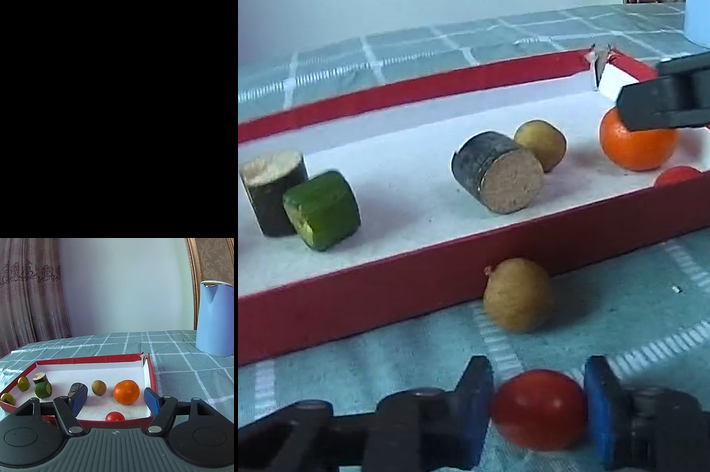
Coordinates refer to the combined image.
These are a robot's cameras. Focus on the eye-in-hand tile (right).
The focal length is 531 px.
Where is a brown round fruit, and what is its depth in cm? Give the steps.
Position in the image: (518, 295)
Edges: (517, 258), (517, 333)
Apparent size = 333 − 258 = 75 px
Real size ≈ 2.7 cm
Depth = focal length × real size / apparent size = 531 × 2.7 / 75 = 19.1 cm
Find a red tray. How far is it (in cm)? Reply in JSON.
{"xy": [441, 280], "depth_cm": 19.5}
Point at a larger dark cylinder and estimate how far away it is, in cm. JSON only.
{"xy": [495, 171], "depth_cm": 24.3}
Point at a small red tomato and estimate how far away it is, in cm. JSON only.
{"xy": [538, 408], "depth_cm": 13.4}
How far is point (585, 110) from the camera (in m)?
0.363
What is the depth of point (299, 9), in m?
1.027
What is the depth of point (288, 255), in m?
0.234
